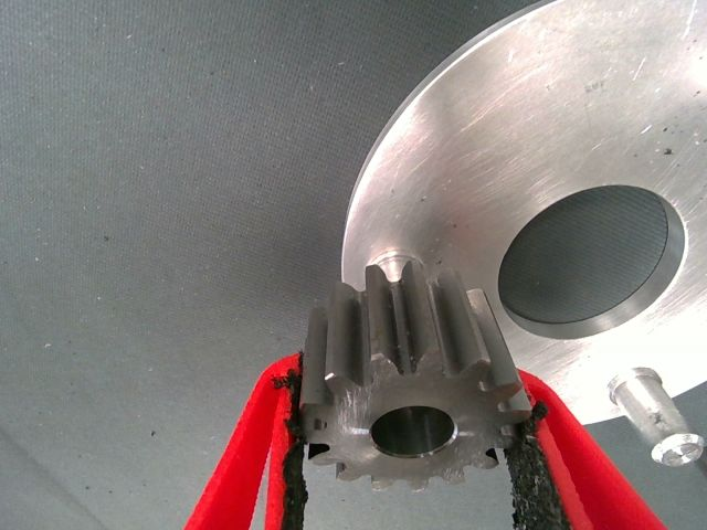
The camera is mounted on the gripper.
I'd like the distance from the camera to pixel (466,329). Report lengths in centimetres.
7.2 cm from the camera.
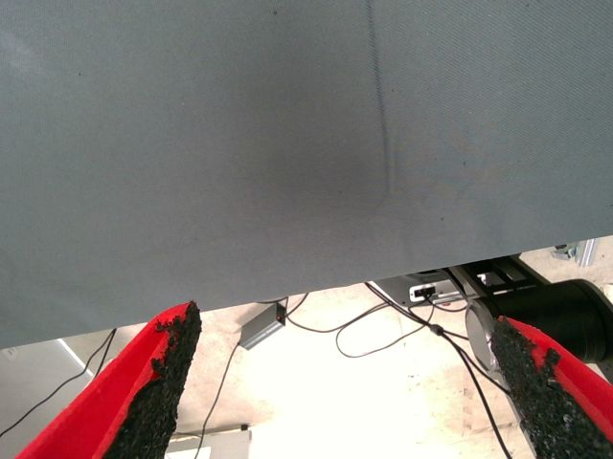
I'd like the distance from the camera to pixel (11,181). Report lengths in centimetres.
20.9 cm from the camera.
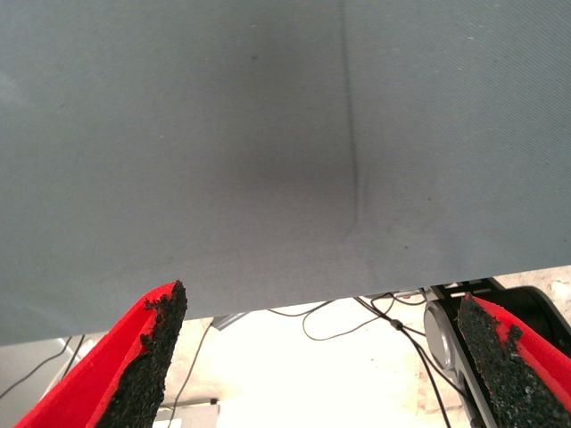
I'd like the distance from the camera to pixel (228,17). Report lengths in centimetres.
15.6 cm from the camera.
